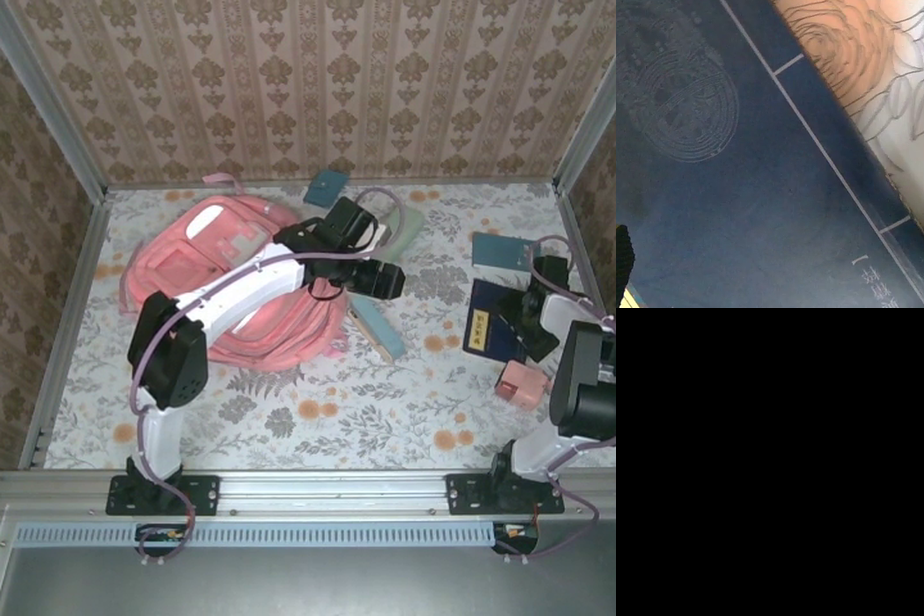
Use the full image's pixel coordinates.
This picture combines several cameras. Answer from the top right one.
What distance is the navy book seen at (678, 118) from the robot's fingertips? 4.7 cm.
